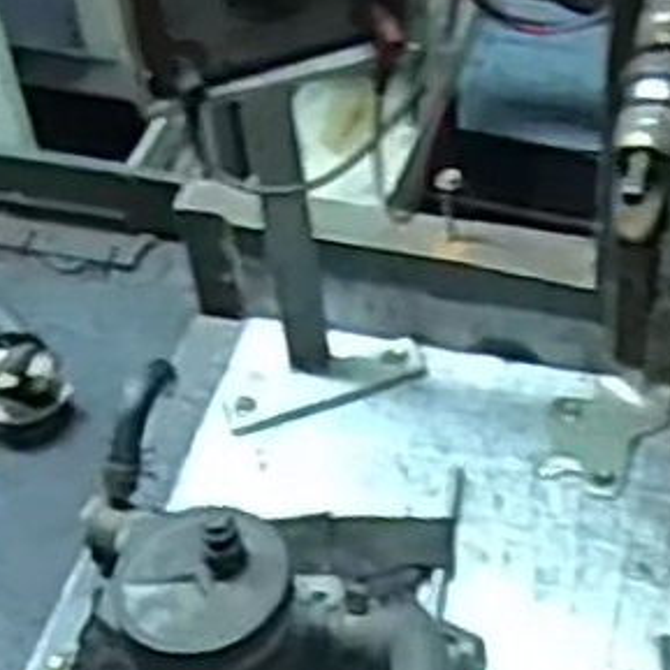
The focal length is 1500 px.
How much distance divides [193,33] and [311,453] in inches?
10.59

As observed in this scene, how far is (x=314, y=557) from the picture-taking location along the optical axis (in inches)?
28.53

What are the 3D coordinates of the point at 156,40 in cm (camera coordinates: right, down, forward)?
(-7.0, -11.6, 58.3)

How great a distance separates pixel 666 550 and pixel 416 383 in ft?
0.530

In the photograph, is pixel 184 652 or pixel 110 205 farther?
pixel 110 205

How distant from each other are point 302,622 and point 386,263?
0.202 meters

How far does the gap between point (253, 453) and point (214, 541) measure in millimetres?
130

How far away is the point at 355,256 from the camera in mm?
780

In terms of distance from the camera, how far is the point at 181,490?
772 mm

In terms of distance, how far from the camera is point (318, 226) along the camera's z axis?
75.3 cm

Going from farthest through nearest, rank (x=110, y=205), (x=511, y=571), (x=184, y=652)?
(x=110, y=205)
(x=511, y=571)
(x=184, y=652)

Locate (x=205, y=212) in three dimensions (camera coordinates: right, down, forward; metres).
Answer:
(-0.070, -0.067, 0.810)

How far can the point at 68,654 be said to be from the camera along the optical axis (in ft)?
2.367

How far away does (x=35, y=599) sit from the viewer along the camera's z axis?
2.605 feet

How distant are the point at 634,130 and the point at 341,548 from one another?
28.6cm

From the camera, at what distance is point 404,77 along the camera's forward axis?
1068 millimetres

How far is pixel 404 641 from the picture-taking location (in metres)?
0.648

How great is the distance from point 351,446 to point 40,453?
7.32 inches

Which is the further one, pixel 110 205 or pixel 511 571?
pixel 110 205

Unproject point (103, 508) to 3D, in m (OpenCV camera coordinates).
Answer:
(-0.109, 0.081, 0.715)

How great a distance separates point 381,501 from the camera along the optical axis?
29.59 inches

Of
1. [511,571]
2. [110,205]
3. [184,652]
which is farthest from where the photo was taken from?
[110,205]
